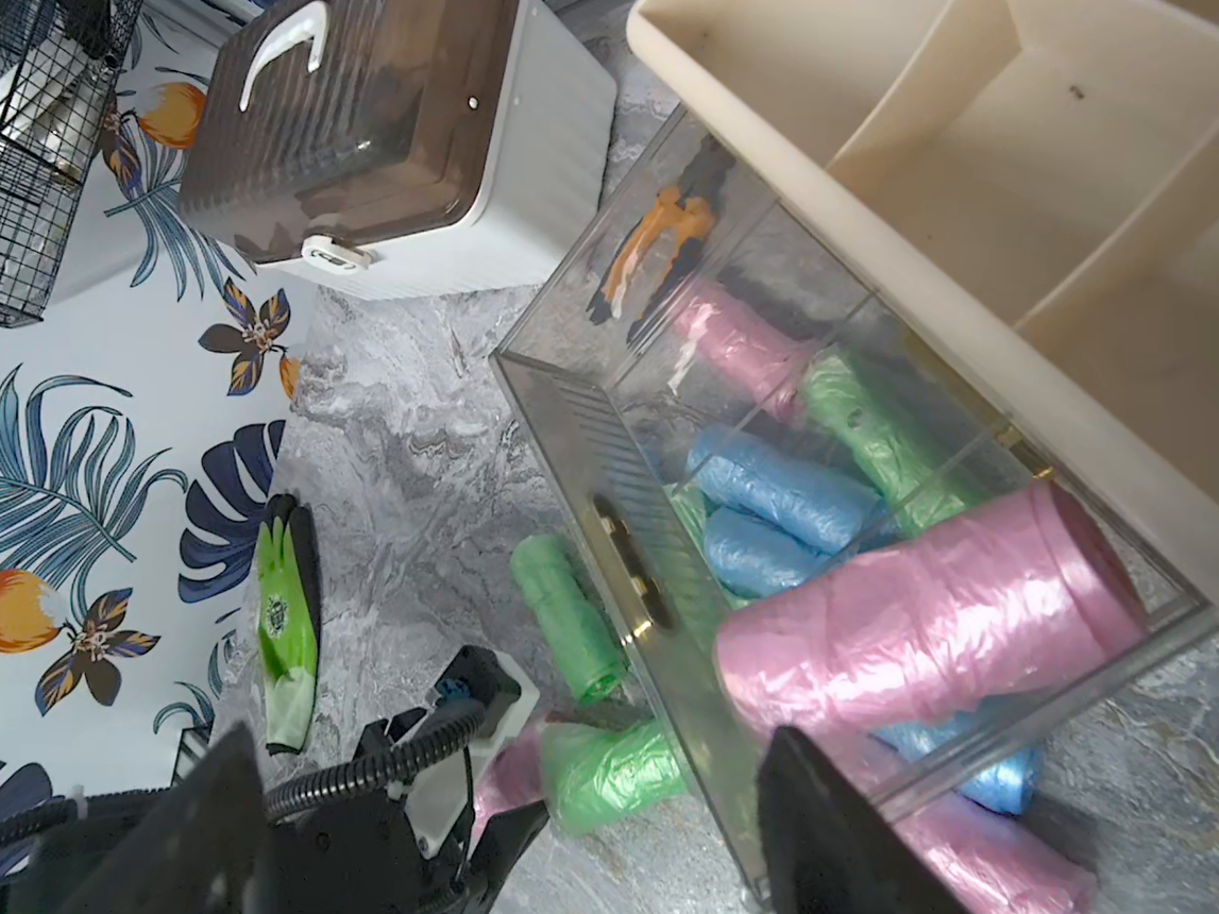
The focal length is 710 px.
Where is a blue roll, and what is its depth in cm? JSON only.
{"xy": [798, 495], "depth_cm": 36.9}
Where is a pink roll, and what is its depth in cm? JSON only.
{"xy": [997, 606], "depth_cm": 16.5}
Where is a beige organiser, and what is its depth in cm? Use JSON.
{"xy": [1117, 21], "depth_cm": 12.6}
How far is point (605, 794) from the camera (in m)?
0.403
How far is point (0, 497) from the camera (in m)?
0.686
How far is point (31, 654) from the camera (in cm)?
70.2
